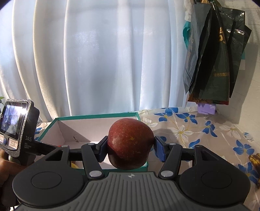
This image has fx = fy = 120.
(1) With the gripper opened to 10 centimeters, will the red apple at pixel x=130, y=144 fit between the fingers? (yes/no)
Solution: Yes.
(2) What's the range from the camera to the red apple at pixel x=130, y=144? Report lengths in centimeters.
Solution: The camera is 10.8 centimeters from the red apple at pixel x=130, y=144.
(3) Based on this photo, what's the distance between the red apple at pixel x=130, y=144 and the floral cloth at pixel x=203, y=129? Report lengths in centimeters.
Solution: Approximately 42.9 centimeters.
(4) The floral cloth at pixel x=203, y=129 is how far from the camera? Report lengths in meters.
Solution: Its depth is about 0.420 meters.
